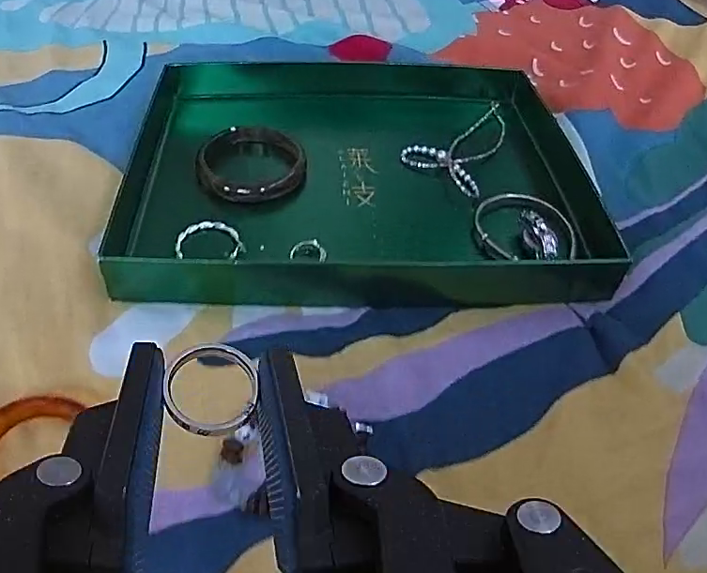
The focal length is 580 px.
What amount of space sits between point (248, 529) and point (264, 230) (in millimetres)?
185

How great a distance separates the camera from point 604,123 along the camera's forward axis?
1.387 feet

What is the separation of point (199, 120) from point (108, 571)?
40.6 centimetres

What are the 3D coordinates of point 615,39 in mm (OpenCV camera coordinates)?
(258, -213, 468)

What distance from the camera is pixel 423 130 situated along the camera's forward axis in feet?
1.42

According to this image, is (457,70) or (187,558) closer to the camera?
(187,558)

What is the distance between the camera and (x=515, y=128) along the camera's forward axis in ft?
1.47

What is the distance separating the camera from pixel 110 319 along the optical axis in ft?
0.96

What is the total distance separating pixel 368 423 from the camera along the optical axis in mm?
269

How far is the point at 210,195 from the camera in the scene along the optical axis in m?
0.37

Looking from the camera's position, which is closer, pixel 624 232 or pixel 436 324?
pixel 436 324

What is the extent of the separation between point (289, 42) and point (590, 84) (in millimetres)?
277

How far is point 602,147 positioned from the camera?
1.339ft

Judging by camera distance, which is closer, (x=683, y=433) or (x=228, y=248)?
(x=683, y=433)

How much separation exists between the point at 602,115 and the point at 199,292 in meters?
0.34

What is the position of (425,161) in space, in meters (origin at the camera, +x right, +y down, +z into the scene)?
(0.054, -0.087, 0.407)

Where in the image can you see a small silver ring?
(210, 387)

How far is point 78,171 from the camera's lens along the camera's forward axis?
366 millimetres
